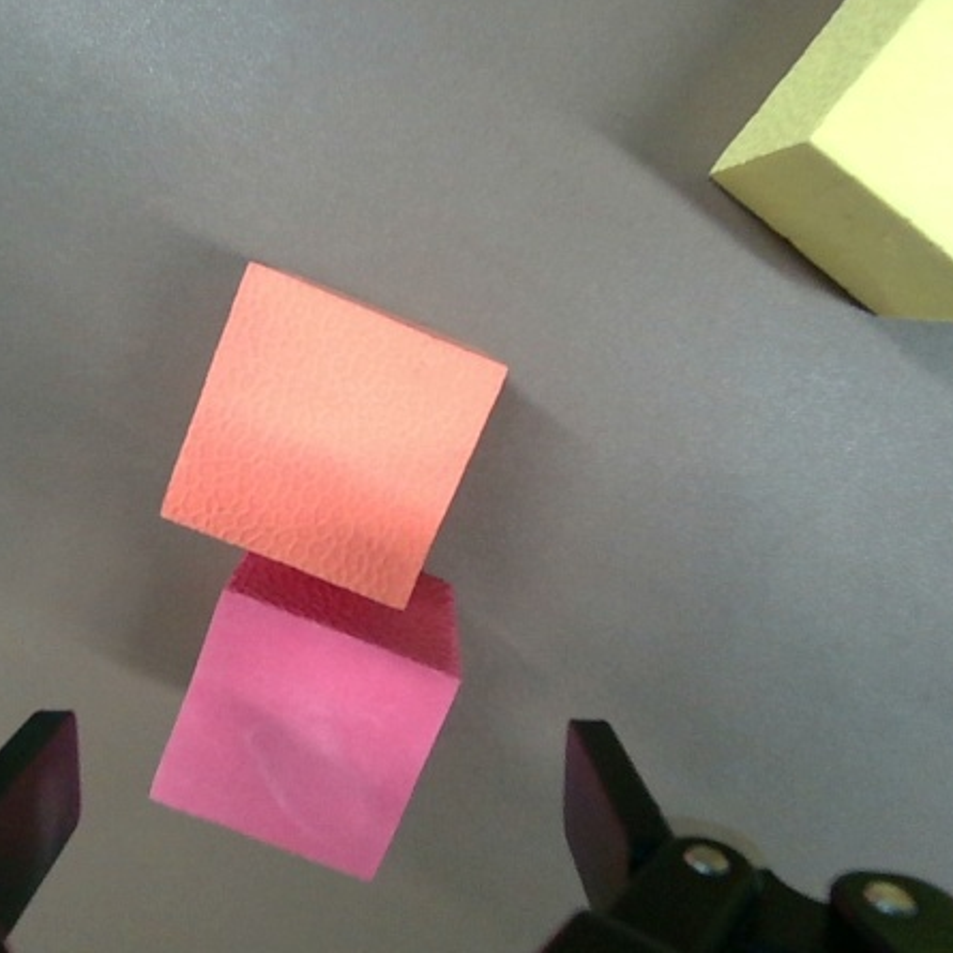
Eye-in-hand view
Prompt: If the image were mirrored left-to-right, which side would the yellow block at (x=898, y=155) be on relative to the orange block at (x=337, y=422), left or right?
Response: left

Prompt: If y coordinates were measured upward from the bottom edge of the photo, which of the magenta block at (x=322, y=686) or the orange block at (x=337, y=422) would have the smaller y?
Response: the magenta block

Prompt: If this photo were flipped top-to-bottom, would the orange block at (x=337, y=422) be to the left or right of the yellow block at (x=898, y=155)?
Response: left

